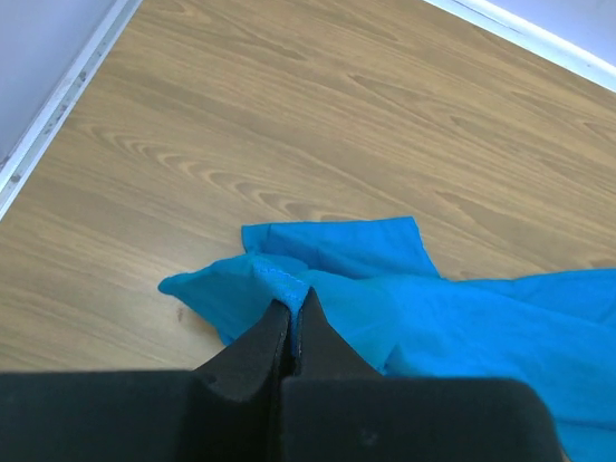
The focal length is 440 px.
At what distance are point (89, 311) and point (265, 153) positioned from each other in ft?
0.70

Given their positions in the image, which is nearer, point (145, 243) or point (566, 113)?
point (145, 243)

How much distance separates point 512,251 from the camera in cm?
45.4

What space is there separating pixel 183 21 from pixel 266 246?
254 millimetres

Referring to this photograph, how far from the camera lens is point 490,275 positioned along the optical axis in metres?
0.44

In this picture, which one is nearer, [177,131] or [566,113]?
[177,131]

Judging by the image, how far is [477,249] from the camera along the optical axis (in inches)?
17.59

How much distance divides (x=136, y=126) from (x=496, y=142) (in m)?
0.38

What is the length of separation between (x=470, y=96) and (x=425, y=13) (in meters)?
0.12

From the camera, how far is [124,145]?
0.41 meters

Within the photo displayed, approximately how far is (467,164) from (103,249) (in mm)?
374

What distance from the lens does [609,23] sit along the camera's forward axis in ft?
1.70

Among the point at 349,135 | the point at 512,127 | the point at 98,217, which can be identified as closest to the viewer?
the point at 98,217

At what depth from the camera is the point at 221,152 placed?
42.6 centimetres

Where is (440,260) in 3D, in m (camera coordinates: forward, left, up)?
(0.436, -0.133, -0.030)

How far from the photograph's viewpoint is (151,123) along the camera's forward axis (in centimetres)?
42.1

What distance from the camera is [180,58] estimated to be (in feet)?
1.46

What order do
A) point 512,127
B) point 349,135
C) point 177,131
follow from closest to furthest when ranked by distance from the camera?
point 177,131 < point 349,135 < point 512,127

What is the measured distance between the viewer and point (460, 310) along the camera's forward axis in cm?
41.0

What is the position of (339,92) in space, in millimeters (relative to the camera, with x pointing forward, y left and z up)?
(469, -34, 148)

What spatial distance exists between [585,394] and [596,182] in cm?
24.4

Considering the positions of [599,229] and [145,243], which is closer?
[145,243]

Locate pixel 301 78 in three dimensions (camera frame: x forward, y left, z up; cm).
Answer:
(46.5, 0.6, 16.1)
